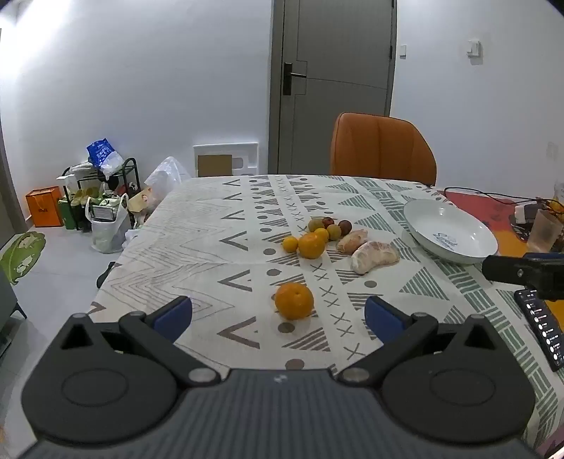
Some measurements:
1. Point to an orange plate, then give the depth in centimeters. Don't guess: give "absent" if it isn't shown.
absent
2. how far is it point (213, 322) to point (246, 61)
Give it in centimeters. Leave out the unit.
174.0
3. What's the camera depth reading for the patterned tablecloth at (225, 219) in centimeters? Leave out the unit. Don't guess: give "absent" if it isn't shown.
46.4
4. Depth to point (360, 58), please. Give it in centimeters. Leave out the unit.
148.7
